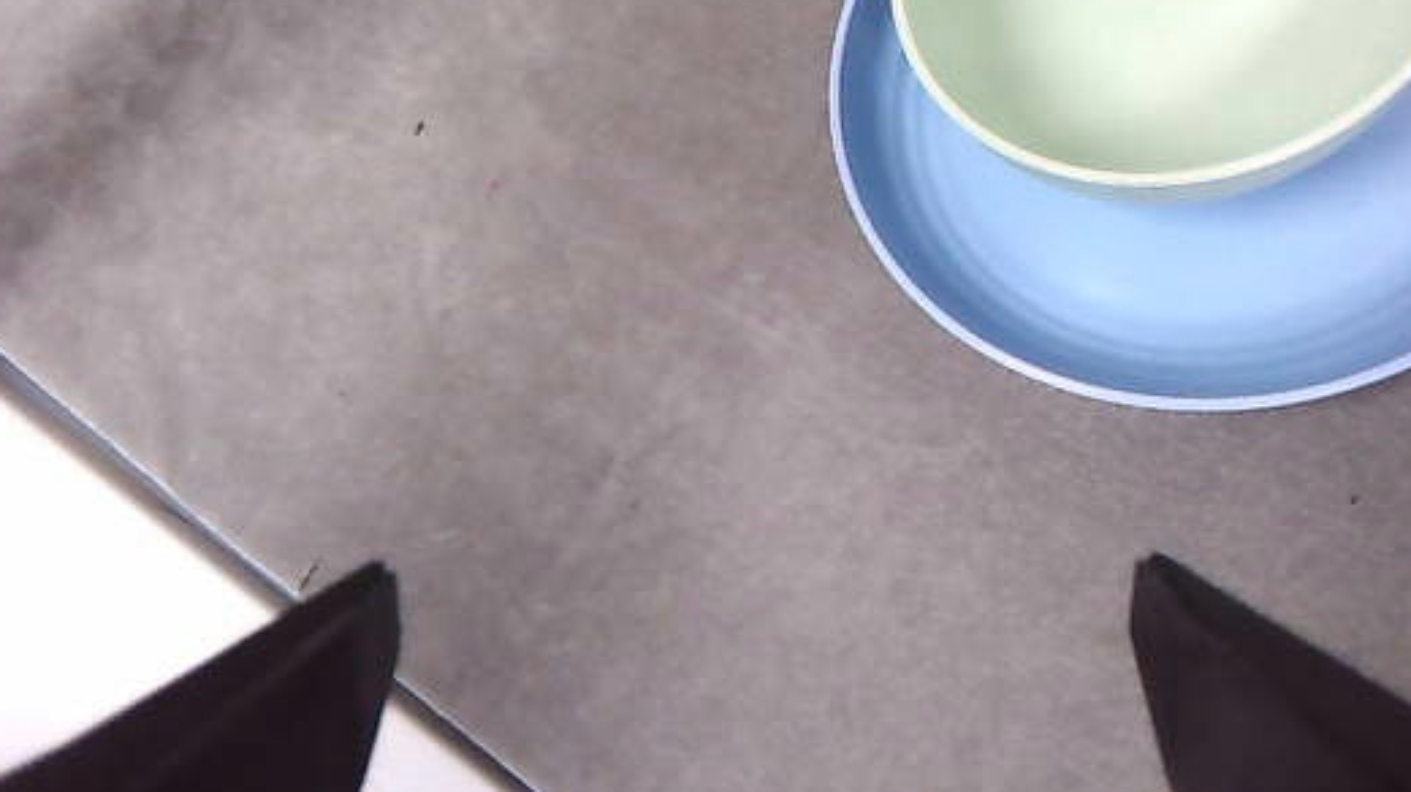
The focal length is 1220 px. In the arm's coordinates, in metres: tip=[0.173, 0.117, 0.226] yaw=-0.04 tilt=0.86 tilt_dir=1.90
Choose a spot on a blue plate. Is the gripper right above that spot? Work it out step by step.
Blue plate: pixel (1301, 288)
Where the gripper would land: (1087, 748)
Gap right in the picture ≈ 0.065 m
Gap up in the picture ≈ 0.111 m
Picture right, in the arm's axes = (cos(yaw), sin(yaw)) = (cos(-0.04), sin(-0.04)) = (0.999, -0.040)
Picture up, in the arm's axes = (-sin(yaw), cos(yaw)) = (0.040, 0.999)
Move = gap right × picture right + gap up × picture up = 0.065 × (0.999, -0.040) + 0.111 × (0.040, 0.999) = (0.069, 0.108) m
Target = tip + move = (0.173, 0.117) + (0.069, 0.108) = (0.242, 0.225) m
Length of the move = √(0.069² + 0.108²) = 0.128 m
Lined up (within 0.02 m)? 0.128 ≥ 0.02, so no
